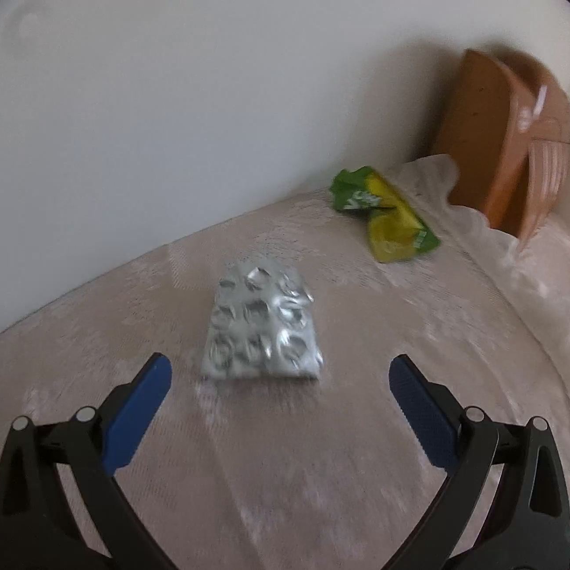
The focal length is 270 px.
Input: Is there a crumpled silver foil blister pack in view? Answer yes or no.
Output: Yes
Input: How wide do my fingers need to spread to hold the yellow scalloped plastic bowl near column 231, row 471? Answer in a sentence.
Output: No yellow scalloped plastic bowl in view, so I can't say.
